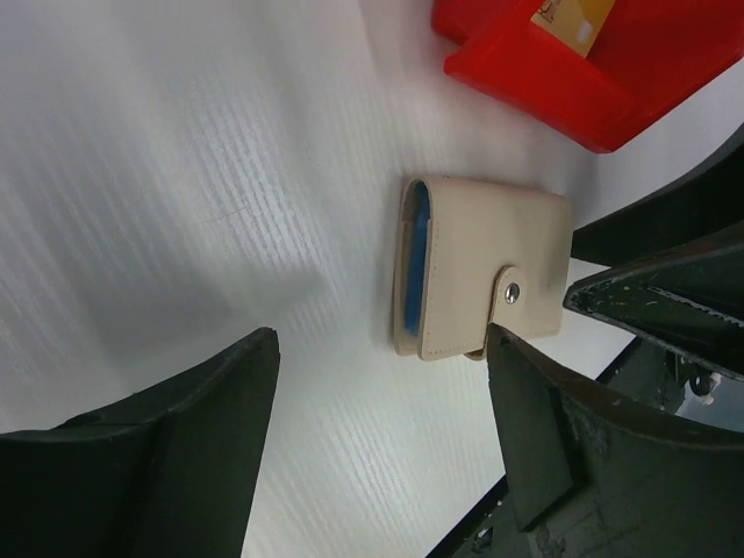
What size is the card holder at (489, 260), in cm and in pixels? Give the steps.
True size: about 8.0 cm
Edge pixels: (472, 357), (489, 184)
Size in the image = sqrt((489 - 472)^2 + (357 - 184)^2) = 174 px
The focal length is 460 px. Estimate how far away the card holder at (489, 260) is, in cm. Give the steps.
Distance = focal length * true size / size in the image = 460 * 8.0 / 174 = 21.1 cm
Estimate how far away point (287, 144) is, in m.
0.16
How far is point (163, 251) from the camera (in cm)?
13.7
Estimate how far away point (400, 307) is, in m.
0.20
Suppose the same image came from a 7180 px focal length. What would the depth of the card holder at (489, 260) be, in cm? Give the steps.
Distance = focal length * true size / size in the image = 7180 * 8.0 / 174 = 330.1 cm
